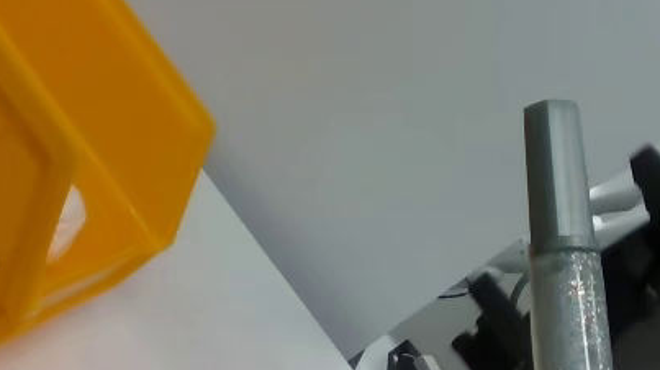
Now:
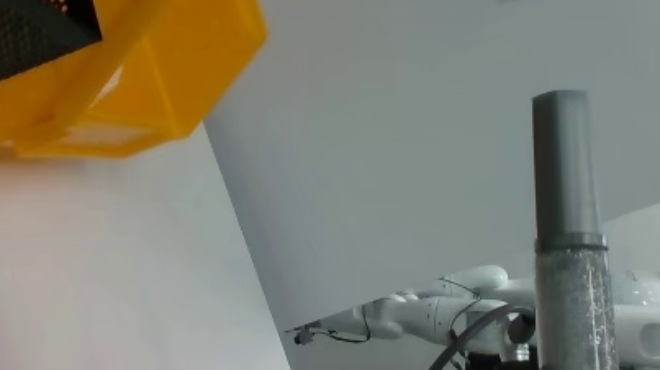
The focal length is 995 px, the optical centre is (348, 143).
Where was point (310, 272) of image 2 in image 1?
[363, 291]
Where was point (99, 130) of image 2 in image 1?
[67, 290]
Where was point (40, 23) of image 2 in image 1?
out of view
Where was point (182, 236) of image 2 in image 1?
[216, 315]
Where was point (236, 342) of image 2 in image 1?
out of view
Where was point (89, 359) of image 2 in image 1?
out of view
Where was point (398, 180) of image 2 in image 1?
[419, 179]
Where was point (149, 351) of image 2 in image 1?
out of view
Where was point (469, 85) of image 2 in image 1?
[459, 65]
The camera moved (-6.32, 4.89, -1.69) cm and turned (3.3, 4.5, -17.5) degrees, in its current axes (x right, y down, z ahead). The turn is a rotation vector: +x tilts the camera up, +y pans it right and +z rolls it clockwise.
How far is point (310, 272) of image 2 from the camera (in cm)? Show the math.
Match in image 1: (363, 291)
Lens distortion: small
Without the rotation = (363, 291) rotated by (-3.3, -4.5, 17.5) degrees = (231, 336)
Disparity in x = 231 - 310 = -79 px
Pixels from centre = 231 - 348 = -117 px
Depth = (focal length * move right - pixels from centre * move ahead) / disparity = (995 * (-6.32) - (-117) * (-1.69)) / (-79) = (-6288.4 - 197.73) / (-79) = -6486.13 / (-79) = 82.1 cm
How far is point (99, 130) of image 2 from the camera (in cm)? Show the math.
Match in image 1: (67, 290)
Lens distortion: small
Without the rotation = (67, 290) rotated by (-3.3, -4.5, 17.5) degrees = (-62, 246)
Disparity in x = -62 - 99 = -161 px
Pixels from centre = -62 - 348 = -410 px
Depth = (focal length * move right - pixels from centre * move ahead) / disparity = (995 * (-6.32) - (-410) * (-1.69)) / (-161) = (-6288.4 - 692.9) / (-161) = -6981.3 / (-161) = 43.4 cm
